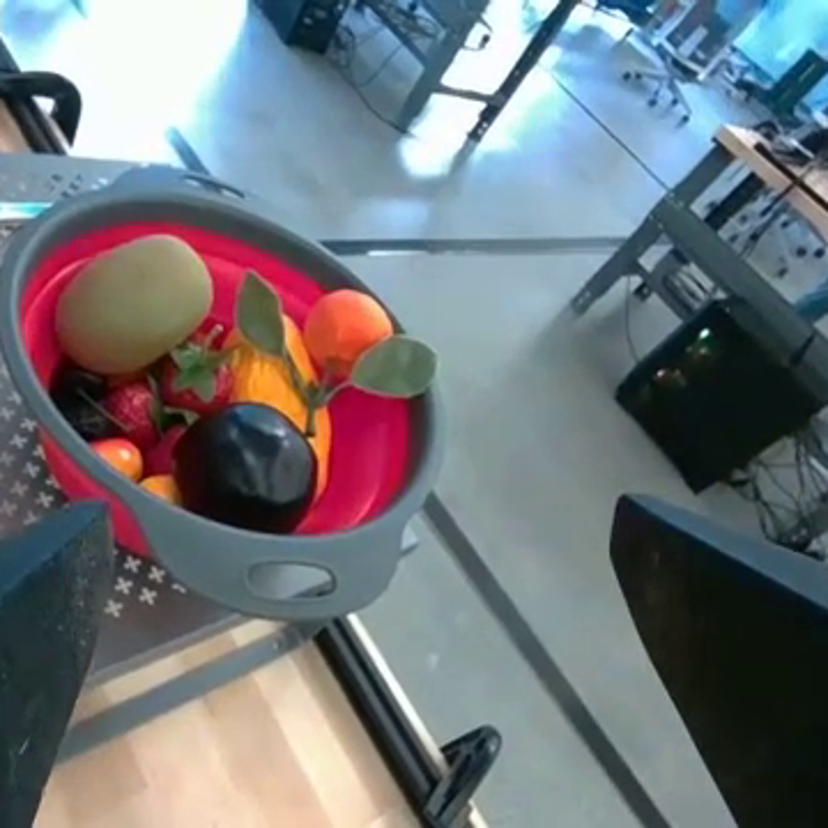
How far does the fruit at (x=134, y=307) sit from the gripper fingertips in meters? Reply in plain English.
approx 0.230 meters
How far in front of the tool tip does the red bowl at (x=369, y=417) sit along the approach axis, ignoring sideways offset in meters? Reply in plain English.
The red bowl: 0.240 meters.
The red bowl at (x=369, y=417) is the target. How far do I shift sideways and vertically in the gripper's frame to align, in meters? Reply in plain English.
Shift 0.016 meters right and 0.074 meters down.
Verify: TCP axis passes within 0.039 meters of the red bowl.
no
